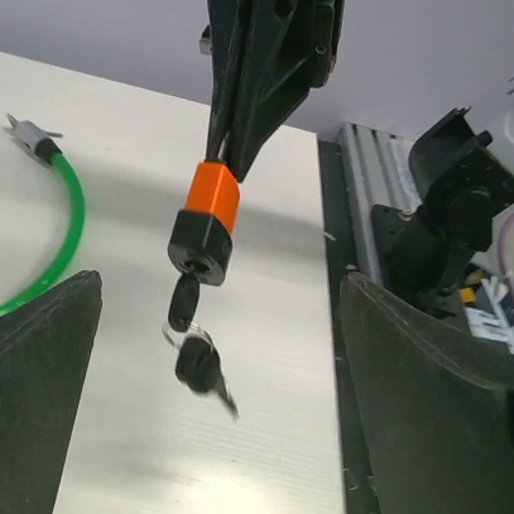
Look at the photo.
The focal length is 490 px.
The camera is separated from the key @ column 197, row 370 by 205 mm.
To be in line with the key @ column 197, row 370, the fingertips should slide 10 mm left.
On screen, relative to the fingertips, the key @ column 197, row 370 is lower.
